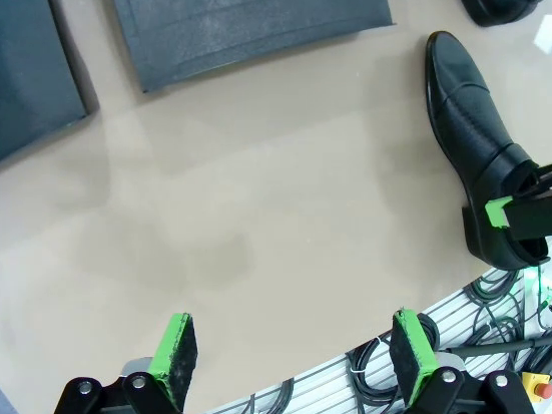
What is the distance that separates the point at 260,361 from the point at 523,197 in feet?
0.958

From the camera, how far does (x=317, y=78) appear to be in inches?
12.89

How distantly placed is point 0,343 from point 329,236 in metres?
0.371

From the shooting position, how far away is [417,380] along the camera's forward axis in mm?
96

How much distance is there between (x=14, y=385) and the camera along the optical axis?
0.959 feet

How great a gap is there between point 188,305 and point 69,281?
11.9 cm

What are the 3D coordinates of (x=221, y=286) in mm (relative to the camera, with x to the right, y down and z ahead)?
(-51, 75, 334)

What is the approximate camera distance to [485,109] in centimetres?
32.3

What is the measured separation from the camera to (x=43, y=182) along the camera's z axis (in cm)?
28.1

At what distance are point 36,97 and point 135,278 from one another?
18.2 cm

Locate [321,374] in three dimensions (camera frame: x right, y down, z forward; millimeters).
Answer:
(72, 270, 539)

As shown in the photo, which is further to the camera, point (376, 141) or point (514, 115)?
point (514, 115)

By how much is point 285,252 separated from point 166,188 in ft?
0.411

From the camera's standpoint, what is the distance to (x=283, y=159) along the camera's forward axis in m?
0.331

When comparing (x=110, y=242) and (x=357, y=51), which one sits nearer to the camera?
(x=110, y=242)

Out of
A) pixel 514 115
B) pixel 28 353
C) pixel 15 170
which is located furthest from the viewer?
pixel 514 115

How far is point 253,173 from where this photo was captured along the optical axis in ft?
1.073

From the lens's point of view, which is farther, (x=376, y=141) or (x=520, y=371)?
(x=520, y=371)

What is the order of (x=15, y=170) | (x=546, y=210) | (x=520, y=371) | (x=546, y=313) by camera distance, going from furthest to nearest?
1. (x=520, y=371)
2. (x=546, y=313)
3. (x=15, y=170)
4. (x=546, y=210)

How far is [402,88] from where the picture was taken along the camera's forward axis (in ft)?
1.147

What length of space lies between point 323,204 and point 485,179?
0.167 m

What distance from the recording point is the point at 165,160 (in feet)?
1.006

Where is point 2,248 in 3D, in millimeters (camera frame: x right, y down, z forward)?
(-264, 37, 277)
